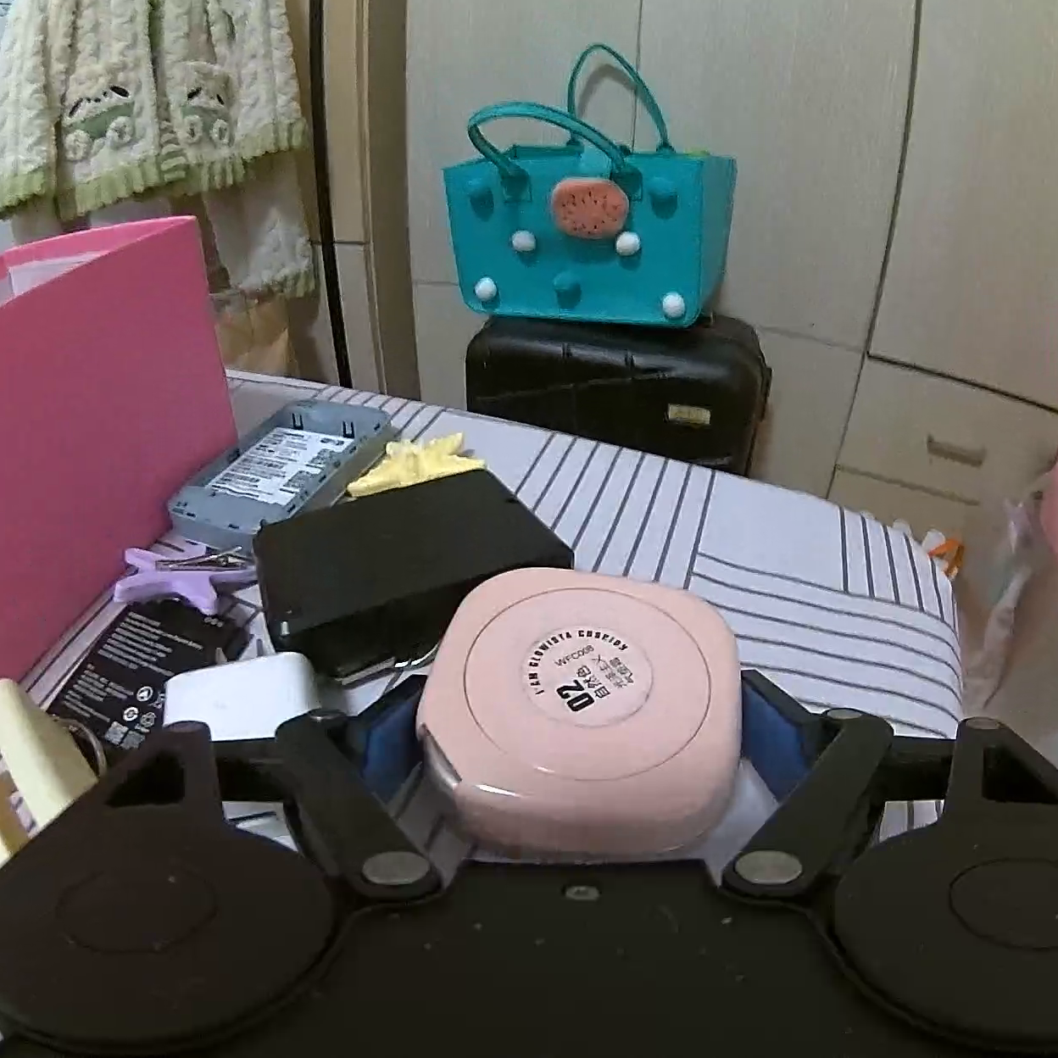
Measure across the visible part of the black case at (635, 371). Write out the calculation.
Physical span ~ 34.8 cm
Edges: (476, 335), (765, 402)
Apparent span = sqrt((765 - 476)**2 + (402 - 335)**2) = 297 px
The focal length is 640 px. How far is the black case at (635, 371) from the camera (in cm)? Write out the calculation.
Distance = focal length * physical span / apparent span = 640 * 34.8 / 297 = 75.0 cm
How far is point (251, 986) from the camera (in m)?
0.037
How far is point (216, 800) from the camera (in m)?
0.063
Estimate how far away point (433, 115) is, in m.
0.756
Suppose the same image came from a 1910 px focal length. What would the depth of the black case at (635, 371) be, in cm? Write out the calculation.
Distance = focal length * physical span / apparent span = 1910 * 34.8 / 297 = 223.8 cm
